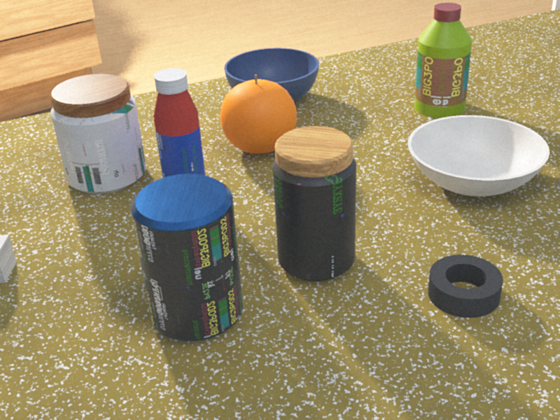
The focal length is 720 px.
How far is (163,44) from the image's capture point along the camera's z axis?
2859 millimetres

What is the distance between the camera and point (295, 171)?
55.2cm

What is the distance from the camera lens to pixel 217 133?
0.849 meters

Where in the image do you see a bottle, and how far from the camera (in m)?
(443,64), 0.820 m

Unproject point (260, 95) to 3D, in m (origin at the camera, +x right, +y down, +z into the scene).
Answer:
(-0.020, -0.120, 0.757)

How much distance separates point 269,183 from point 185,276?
251 millimetres

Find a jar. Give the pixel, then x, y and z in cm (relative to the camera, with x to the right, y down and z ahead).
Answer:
[98, 133], at (-17.6, -7.4, 70.3)

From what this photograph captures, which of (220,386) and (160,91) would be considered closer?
(220,386)

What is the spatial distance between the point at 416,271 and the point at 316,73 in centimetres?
35.2

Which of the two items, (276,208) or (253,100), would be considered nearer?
(276,208)

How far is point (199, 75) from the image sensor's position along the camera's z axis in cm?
257.6

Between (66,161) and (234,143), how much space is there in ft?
0.575

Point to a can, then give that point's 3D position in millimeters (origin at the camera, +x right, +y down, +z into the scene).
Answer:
[189,255], at (-63, 32, 506)

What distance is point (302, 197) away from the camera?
0.559 meters

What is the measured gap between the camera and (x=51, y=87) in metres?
2.349

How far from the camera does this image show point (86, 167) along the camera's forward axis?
722 mm

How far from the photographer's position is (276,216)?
1.953ft

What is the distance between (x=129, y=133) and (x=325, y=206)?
0.258 metres

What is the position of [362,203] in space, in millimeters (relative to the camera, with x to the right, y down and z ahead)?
(81, -7, 708)

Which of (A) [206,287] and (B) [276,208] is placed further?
(B) [276,208]
